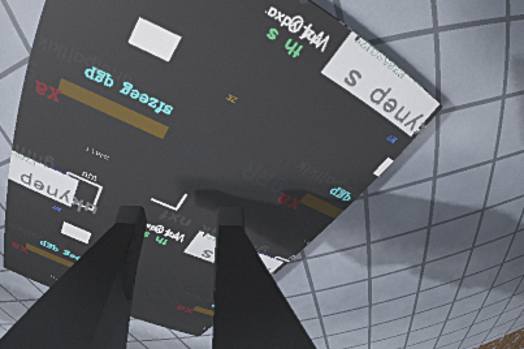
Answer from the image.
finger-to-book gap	4 cm
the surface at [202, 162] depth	13 cm
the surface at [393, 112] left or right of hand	Right
